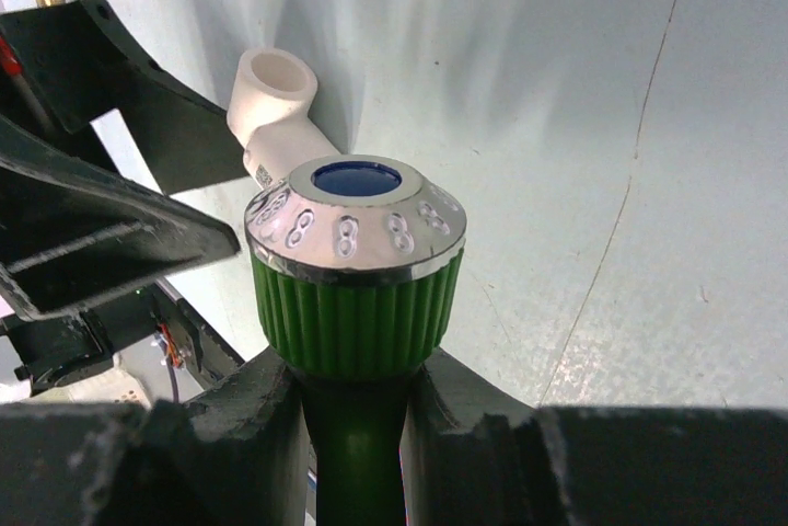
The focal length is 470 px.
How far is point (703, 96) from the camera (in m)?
0.113
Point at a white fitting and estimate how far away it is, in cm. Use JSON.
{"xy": [282, 141], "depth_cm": 19.7}
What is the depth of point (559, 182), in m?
0.147
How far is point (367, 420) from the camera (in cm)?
9.0
